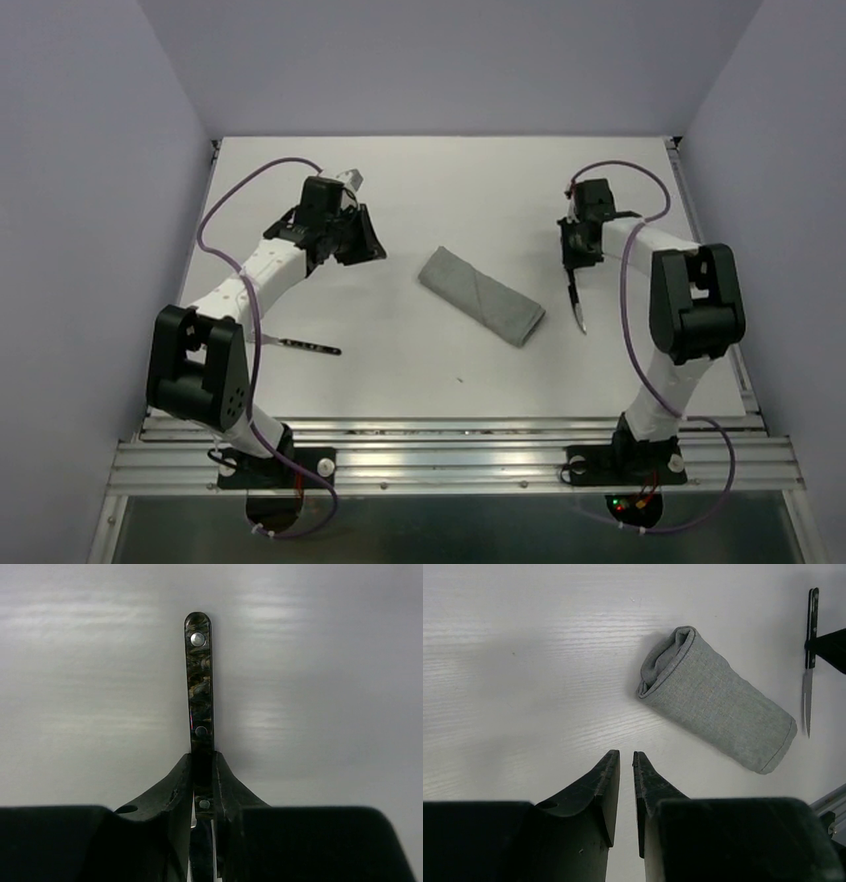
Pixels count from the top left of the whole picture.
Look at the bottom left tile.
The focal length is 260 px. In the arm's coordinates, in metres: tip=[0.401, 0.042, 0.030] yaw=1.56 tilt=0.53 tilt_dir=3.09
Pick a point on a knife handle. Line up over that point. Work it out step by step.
Knife handle: at (199, 690)
Spot straight below the gripper: (203, 758)
Error right in the image ≈ 0.000 m
Error up in the image ≈ 0.041 m
Image right, in the arm's axes = (cos(yaw), sin(yaw)) = (cos(1.56), sin(1.56)) = (0.011, 1.000)
Image up, in the arm's axes = (-sin(yaw), cos(yaw)) = (-1.000, 0.011)
Move = error right * image right + error up * image up = 0.000 * (0.011, 1.000) + 0.041 * (-1.000, 0.011) = (-0.041, 0.000) m
New position = tip + move = (0.401, 0.042) + (-0.041, 0.000) = (0.360, 0.042) m
Distance to move = sqrt((-0.041)^2 + 0.000^2) = 0.041 m
Lined up before the move (within 0.02 m)? 0.041 >= 0.02, so no
